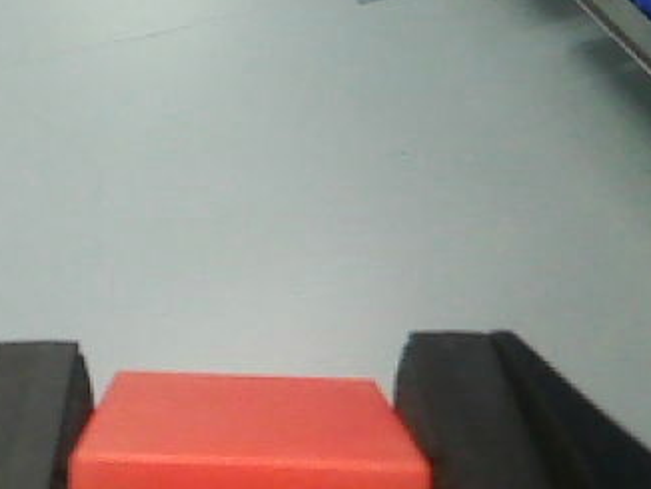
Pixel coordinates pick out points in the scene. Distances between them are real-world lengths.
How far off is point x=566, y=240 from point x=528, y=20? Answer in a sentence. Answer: Going straight from point x=528, y=20 to point x=566, y=240 covers 0.44 m.
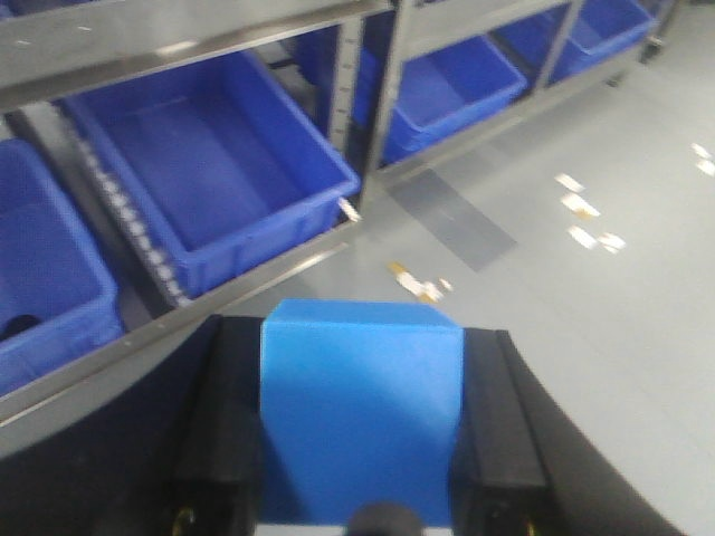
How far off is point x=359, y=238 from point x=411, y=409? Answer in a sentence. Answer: Going straight from point x=411, y=409 to point x=359, y=238 covers 1.24 m.
